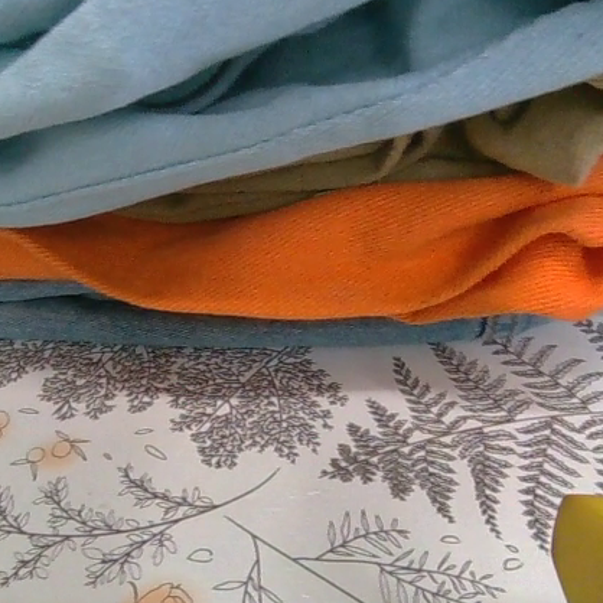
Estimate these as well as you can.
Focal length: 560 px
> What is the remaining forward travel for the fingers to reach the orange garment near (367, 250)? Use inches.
Approx. 3.0 inches
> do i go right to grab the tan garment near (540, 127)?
Yep
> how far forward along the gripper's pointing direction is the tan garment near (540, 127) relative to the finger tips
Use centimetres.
Approx. 6.2 centimetres
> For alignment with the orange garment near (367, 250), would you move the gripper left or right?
Right
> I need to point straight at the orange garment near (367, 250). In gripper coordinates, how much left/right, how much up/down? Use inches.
Right by 1.1 inches, up by 0.9 inches
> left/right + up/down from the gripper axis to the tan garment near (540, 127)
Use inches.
Right by 2.4 inches, up by 2.2 inches
